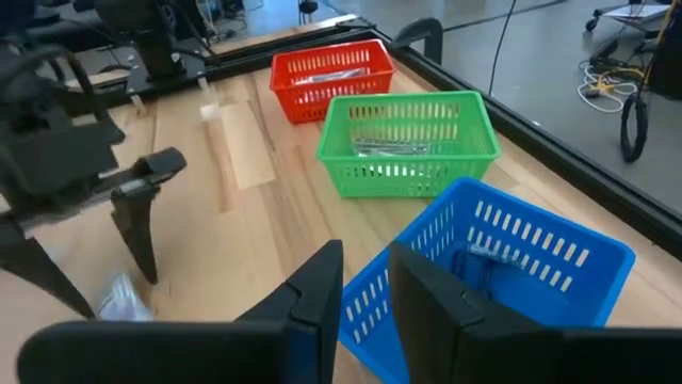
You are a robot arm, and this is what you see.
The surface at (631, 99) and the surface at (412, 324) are 78.3 inches apart.
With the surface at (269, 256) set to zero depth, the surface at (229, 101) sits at 8.8 inches.
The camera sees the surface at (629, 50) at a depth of 86.2 inches.
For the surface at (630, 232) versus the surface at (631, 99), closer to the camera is the surface at (630, 232).
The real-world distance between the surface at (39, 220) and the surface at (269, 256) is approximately 6.4 inches.
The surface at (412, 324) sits 3.3 inches from the camera.
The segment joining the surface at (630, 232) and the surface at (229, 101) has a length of 19.5 inches.
